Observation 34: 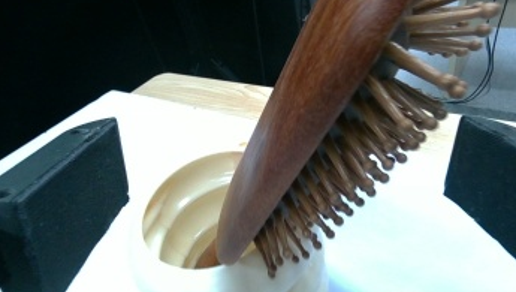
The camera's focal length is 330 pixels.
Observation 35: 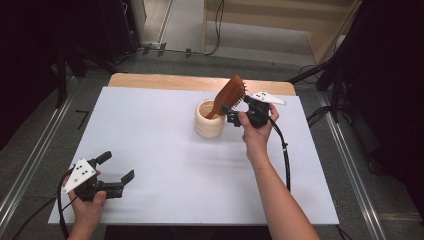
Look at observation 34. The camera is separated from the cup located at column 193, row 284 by one hundred forty-three millimetres.
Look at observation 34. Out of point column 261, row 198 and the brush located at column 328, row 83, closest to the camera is the brush located at column 328, row 83.
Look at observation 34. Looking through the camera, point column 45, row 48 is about one thousand twelve millimetres away.
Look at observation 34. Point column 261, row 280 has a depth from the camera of one hundred forty-five millimetres.
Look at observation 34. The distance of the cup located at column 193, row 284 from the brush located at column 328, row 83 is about one hundred fourteen millimetres.
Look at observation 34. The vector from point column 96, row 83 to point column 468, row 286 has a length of one thousand two hundred twenty-six millimetres.
